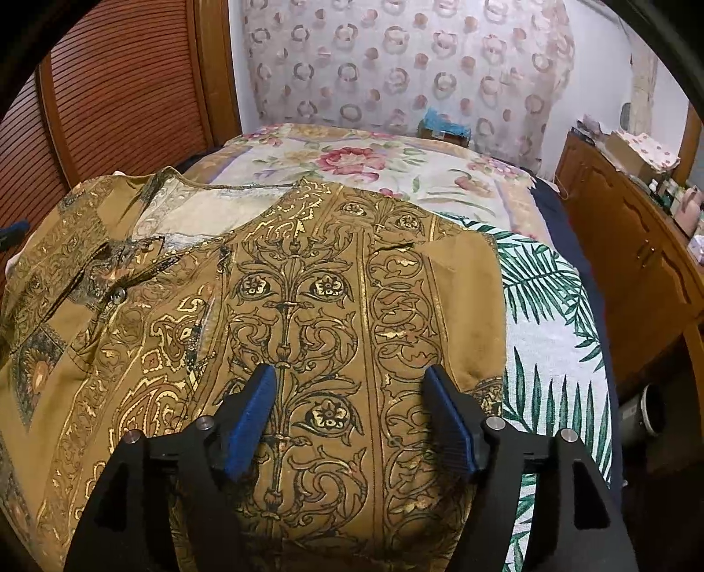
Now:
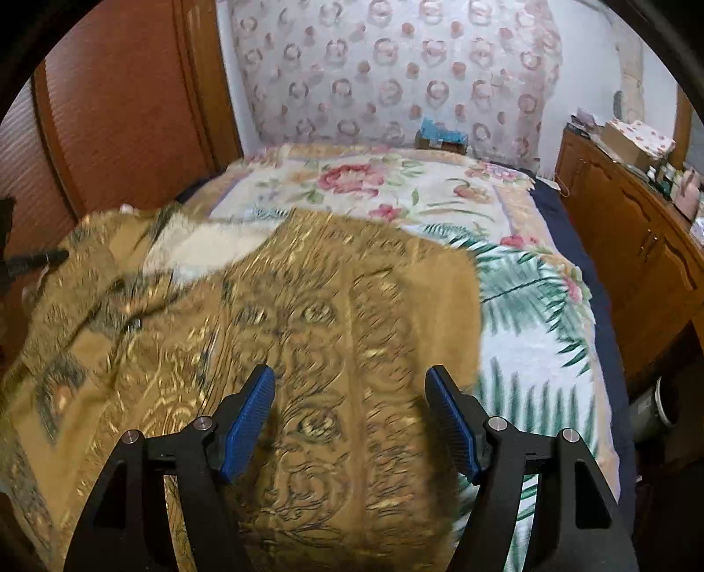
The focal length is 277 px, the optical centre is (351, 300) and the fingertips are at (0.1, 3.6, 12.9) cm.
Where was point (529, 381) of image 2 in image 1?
[549, 374]
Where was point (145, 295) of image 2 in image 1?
[132, 261]
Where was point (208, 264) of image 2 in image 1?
[203, 233]
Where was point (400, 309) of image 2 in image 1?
[421, 288]
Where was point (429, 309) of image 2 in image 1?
[450, 291]
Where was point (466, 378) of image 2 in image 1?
[493, 366]
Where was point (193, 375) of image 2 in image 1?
[183, 352]
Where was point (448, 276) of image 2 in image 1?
[468, 258]
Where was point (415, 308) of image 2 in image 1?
[436, 289]
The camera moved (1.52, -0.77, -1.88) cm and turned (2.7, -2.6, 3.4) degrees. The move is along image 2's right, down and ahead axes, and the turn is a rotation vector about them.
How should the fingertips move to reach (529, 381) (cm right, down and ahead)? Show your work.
In image 1: (549, 374)
Lens distortion: too large to triangulate
Depth ≈ 13.6 cm
Right of the camera ≈ 10.8 cm
Down from the camera ≈ 4.9 cm
Offset = (right, down, depth) - fingertips = (10.8, 4.9, 13.6) - (0.1, 3.6, 12.9) = (10.7, 1.3, 0.7) cm
If I closed now, would that point be between the fingertips? no
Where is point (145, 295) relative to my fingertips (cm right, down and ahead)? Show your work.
In image 1: (132, 261)
Lens distortion: too large to triangulate
Depth ≈ 19.6 cm
Right of the camera ≈ -18.4 cm
Down from the camera ≈ -0.5 cm
Offset = (right, down, depth) - fingertips = (-18.4, -0.5, 19.6) - (0.1, 3.6, 12.9) = (-18.5, -4.1, 6.7) cm
If I closed now, would that point be between the fingertips? no
